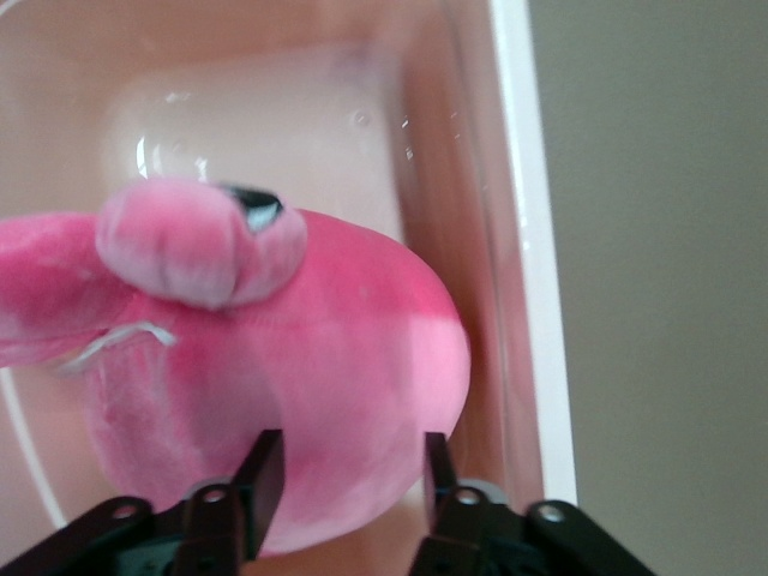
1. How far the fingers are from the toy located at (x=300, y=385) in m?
The toy located at (x=300, y=385) is 0.033 metres away.
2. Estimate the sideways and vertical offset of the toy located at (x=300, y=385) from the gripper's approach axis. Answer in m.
Shift 0.021 metres left and 0.024 metres up.
